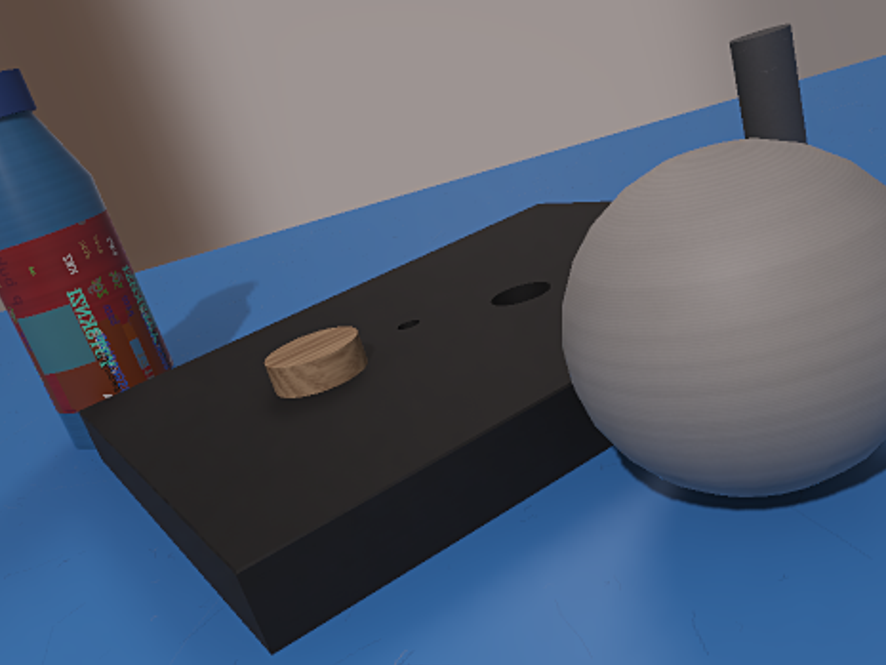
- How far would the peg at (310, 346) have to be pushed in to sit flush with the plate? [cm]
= 0.9
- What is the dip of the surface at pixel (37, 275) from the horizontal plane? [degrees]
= 90
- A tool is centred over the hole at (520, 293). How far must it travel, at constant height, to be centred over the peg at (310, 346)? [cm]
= 6.5
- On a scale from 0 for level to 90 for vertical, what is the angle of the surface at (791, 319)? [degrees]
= 75
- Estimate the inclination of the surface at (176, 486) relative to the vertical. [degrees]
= 90
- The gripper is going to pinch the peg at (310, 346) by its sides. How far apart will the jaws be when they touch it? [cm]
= 2.8
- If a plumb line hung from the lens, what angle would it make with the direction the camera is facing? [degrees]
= 73
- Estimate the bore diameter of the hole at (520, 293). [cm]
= 1.8
